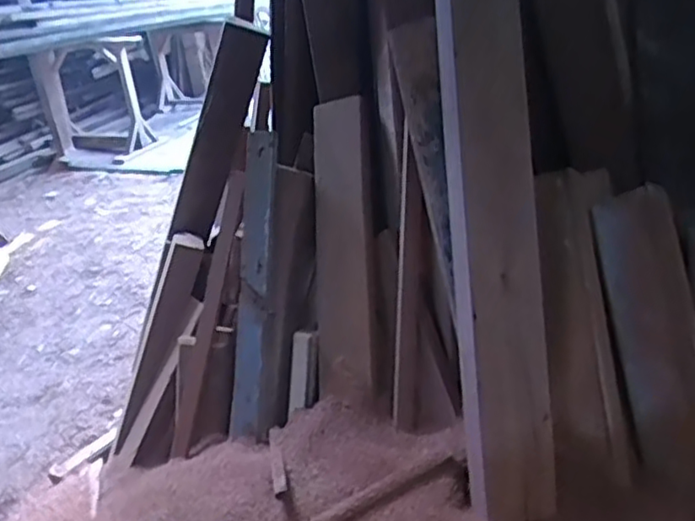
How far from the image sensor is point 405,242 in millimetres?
1201

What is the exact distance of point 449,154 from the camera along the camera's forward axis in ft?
3.364

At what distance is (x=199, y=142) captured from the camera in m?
1.515

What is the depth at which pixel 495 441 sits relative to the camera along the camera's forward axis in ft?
3.518

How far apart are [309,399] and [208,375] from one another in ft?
0.885

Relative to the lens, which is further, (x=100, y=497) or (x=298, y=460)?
(x=100, y=497)

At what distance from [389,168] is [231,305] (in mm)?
458

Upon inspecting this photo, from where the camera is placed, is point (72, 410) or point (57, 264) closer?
point (72, 410)

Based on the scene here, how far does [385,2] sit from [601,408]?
782 millimetres

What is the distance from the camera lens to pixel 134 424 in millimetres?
1608

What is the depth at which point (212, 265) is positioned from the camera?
144.2 cm

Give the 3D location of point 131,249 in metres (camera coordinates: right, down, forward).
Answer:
(-0.893, -0.044, 2.738)

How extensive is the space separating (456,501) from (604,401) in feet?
0.980

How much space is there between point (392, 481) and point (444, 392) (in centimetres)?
19.6

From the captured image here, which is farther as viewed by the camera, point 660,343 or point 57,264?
point 57,264

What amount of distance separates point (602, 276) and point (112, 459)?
1.263m

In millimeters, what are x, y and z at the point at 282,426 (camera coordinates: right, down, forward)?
(-128, 325, 1297)

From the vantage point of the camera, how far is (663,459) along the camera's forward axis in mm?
1104

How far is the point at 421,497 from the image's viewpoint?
1.117 metres

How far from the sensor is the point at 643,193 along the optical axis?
108.3 cm

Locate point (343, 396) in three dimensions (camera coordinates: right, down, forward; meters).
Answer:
(-0.007, 0.267, 1.295)

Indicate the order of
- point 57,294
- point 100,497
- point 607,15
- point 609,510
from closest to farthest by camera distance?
point 607,15 → point 609,510 → point 100,497 → point 57,294

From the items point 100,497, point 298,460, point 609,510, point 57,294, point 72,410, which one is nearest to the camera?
point 609,510
